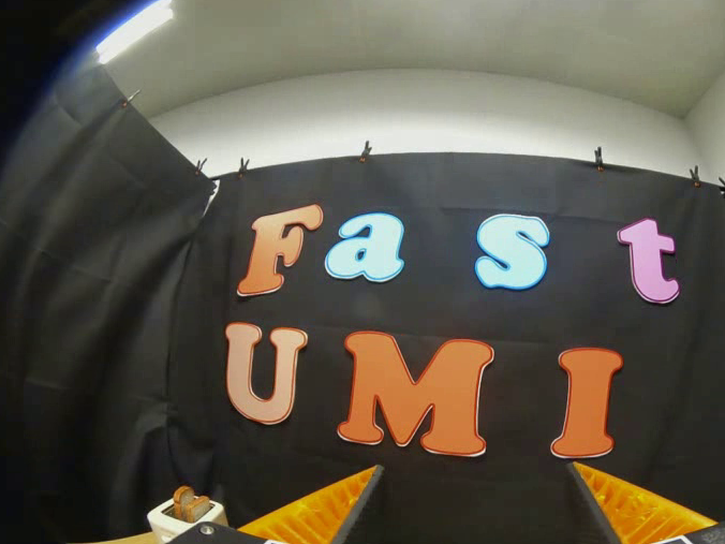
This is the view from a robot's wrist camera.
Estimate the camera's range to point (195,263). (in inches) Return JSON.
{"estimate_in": 43.7}
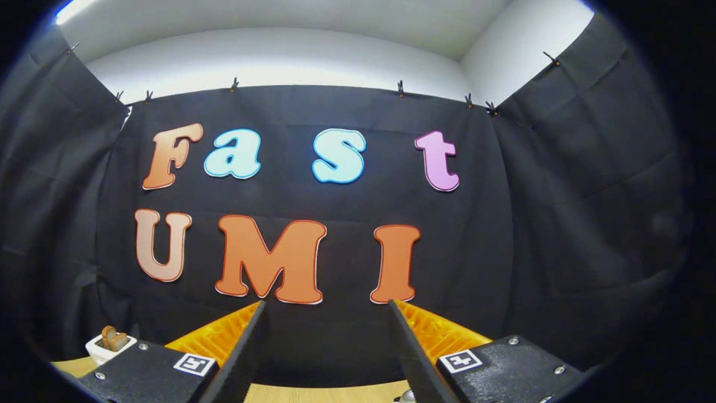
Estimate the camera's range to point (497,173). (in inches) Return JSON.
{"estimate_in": 34.6}
